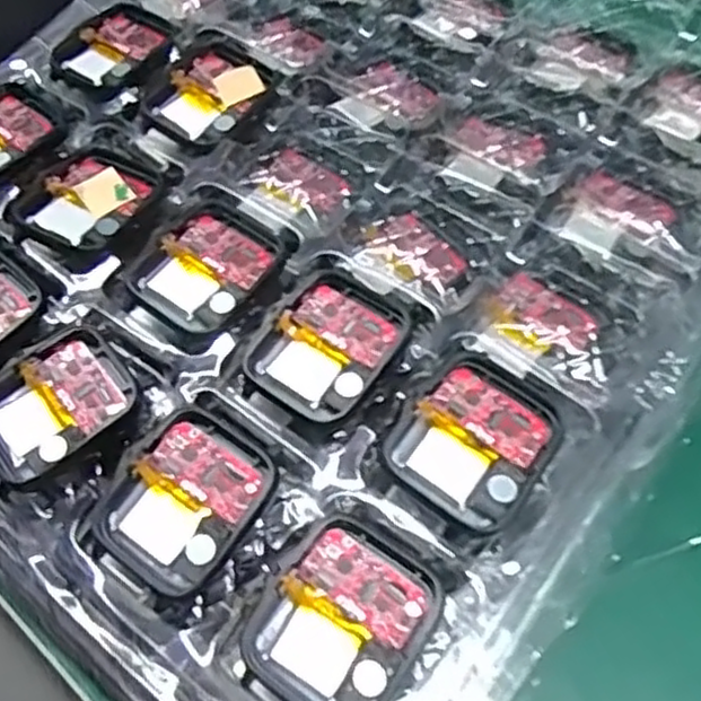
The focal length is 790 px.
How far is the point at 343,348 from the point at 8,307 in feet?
0.346

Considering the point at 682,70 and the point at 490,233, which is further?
the point at 682,70

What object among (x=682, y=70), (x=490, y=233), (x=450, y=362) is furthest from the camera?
(x=682, y=70)

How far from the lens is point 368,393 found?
0.701 ft

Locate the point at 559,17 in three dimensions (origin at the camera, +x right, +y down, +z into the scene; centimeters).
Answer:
(7.8, -12.5, 29.3)

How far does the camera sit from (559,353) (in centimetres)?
22.6

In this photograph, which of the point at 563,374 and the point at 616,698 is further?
the point at 616,698

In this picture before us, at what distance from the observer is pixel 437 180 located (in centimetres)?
26.1

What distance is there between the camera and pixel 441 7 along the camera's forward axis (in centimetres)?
30.2

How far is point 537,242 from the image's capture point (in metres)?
0.246

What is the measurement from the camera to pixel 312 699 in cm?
18.6

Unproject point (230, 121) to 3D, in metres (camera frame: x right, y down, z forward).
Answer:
(-0.042, -0.080, 0.269)

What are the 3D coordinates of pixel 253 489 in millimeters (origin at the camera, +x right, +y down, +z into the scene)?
(-25, 36, 204)

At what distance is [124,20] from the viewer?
298 millimetres

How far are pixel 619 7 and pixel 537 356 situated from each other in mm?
150

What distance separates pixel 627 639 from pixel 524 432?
0.091 meters

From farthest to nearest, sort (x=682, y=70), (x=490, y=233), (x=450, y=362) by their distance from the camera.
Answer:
1. (x=682, y=70)
2. (x=490, y=233)
3. (x=450, y=362)

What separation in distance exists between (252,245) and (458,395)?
8.1 cm

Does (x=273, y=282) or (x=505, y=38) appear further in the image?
(x=505, y=38)

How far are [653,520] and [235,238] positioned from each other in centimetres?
16.2

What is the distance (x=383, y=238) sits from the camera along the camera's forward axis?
0.250 meters

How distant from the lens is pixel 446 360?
0.218 metres

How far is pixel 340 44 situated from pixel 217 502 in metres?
0.180
